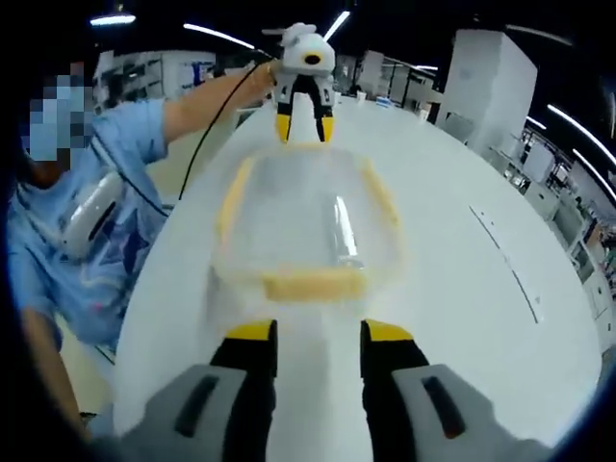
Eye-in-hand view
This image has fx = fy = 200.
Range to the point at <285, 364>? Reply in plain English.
It's 13.8 cm away.
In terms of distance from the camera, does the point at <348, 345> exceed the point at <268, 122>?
No
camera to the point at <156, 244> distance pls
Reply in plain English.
I'd estimate 20.4 cm.
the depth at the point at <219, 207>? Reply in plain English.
Depth: 26.8 cm.
